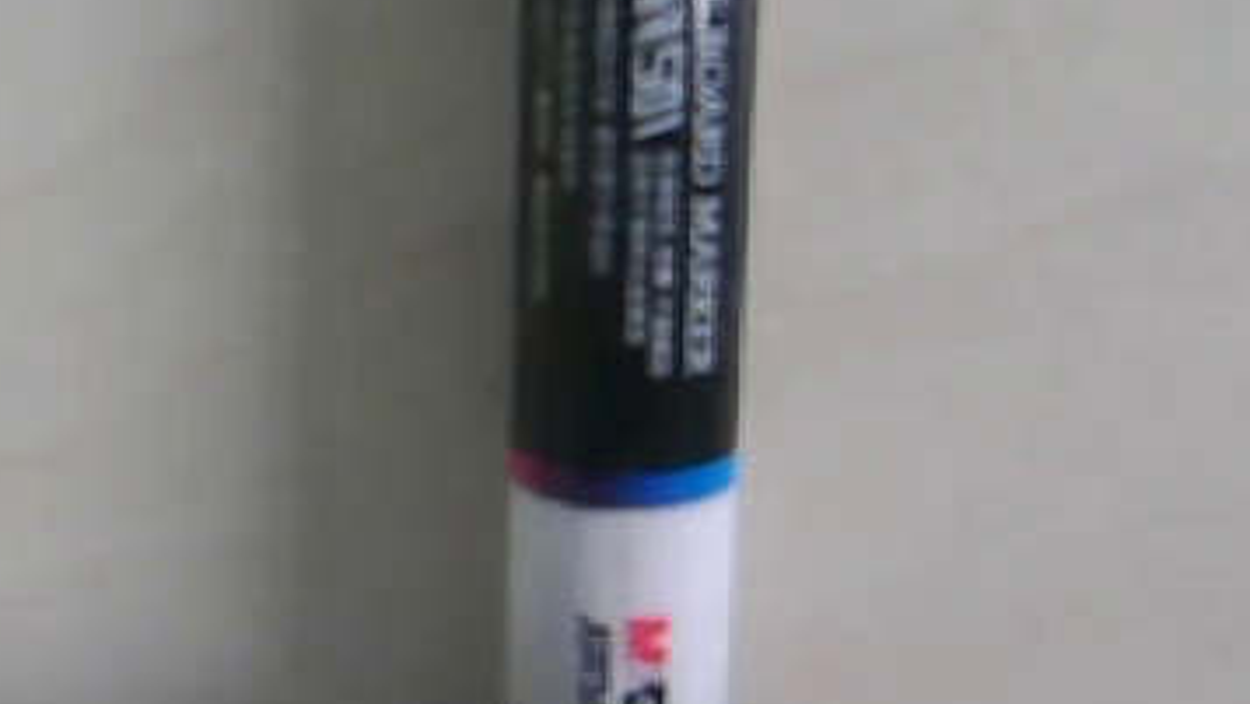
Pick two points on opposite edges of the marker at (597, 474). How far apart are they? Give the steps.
Real size ≈ 1.3 cm
Endpoints: (512, 473), (736, 478)
Size in the image = √((736 - 512)² + (478 - 473)²) = 224 px
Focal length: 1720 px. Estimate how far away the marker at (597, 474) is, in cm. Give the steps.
Distance from the camera = focal length × real size / size in the image = 1720 × 1.3 / 224 = 10.0 cm
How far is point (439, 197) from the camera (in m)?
0.119
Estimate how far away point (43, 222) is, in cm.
11.9
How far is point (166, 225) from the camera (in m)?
0.119
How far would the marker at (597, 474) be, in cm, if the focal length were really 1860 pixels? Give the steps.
Distance from the camera = focal length × real size / size in the image = 1860 × 1.3 / 224 = 10.8 cm
